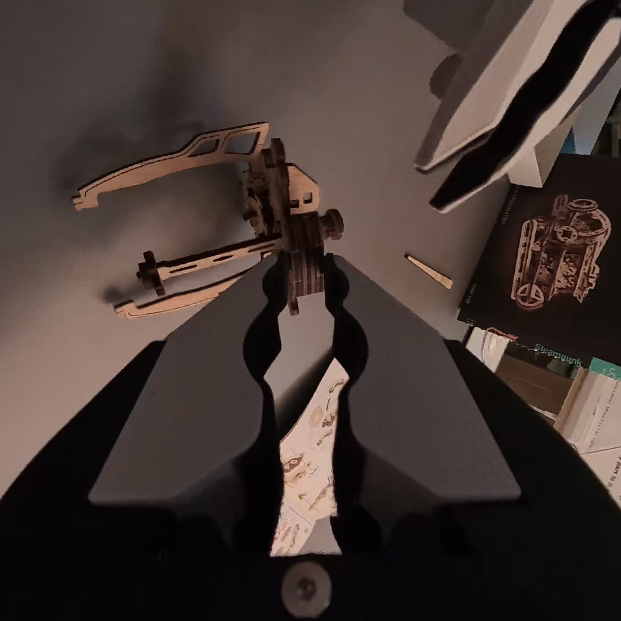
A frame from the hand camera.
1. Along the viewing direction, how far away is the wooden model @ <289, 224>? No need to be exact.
15cm or so.
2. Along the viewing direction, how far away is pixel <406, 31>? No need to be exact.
25cm or so.
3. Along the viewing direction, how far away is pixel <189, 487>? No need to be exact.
7cm or so.
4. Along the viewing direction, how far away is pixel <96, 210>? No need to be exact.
16cm or so.
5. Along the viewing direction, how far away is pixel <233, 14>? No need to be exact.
17cm or so.
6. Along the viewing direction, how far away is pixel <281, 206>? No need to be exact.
15cm or so.
